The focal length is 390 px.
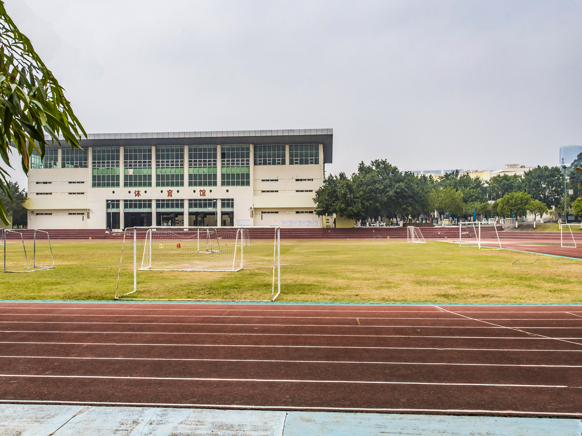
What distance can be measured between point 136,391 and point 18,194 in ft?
241

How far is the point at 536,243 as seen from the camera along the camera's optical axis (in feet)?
108

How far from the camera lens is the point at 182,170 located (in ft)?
184

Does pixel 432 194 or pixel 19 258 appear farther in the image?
pixel 432 194

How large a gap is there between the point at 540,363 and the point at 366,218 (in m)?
57.0

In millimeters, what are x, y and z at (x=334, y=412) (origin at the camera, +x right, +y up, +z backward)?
(410, -1842, -3695)

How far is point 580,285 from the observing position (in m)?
11.0

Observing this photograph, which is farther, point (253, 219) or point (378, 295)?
point (253, 219)

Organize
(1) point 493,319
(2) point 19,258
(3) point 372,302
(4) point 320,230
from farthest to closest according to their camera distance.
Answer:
(4) point 320,230 > (2) point 19,258 > (3) point 372,302 > (1) point 493,319

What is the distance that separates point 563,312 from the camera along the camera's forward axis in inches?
305

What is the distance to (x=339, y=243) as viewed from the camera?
37531 millimetres

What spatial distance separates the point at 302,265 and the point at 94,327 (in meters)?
10.6

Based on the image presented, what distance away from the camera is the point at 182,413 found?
3695 millimetres

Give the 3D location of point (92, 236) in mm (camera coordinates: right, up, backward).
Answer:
(-25110, -2293, -49531)

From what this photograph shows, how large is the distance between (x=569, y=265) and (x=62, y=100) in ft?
61.0

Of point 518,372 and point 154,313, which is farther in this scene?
point 154,313

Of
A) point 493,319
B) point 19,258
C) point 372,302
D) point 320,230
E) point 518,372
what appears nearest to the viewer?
point 518,372

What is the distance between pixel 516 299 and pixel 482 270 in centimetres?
581

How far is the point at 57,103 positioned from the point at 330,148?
59902 mm

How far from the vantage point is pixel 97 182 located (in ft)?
185

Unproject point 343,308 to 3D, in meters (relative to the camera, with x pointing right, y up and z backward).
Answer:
(1.12, -1.92, -8.34)

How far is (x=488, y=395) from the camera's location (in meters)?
4.06

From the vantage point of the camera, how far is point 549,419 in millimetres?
3535
